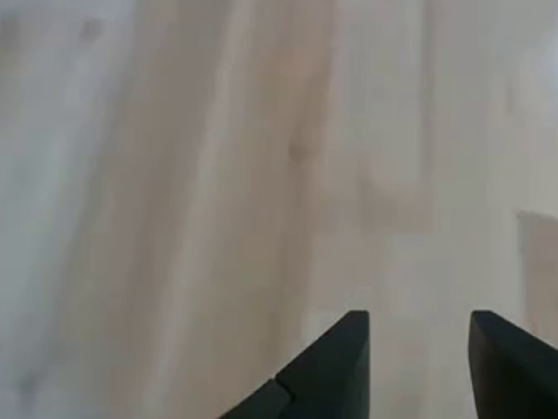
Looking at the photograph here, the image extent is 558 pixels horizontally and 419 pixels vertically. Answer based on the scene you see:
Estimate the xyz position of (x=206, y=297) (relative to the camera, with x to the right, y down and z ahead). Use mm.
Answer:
(-24, 30, 185)

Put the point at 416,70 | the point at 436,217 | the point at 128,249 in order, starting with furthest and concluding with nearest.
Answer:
the point at 416,70
the point at 436,217
the point at 128,249

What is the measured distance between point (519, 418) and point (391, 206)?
0.143 meters

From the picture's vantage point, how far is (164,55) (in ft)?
0.743

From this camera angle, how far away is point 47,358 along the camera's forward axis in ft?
0.559

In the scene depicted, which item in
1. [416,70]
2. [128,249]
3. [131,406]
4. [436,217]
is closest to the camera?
[131,406]

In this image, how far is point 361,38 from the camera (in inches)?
9.78

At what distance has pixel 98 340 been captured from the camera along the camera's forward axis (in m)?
0.175

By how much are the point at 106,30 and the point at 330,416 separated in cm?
20.2

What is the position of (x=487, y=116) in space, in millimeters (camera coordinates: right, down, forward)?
(97, -44, 240)

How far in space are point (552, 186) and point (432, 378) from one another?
0.361 ft

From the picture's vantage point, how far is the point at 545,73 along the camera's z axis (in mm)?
260

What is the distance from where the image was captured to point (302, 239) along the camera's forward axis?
0.655 feet

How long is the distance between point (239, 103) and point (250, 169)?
3.0cm

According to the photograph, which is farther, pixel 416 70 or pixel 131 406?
pixel 416 70

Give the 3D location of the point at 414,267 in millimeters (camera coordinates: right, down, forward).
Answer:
(52, 22, 201)

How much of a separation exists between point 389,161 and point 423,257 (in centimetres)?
4.4

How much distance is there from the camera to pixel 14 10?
224 mm

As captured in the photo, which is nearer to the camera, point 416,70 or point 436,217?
point 436,217

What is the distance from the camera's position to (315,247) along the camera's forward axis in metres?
0.199

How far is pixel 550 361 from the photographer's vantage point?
0.242 ft

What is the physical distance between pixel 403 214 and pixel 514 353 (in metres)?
0.135

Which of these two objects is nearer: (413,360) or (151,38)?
(413,360)
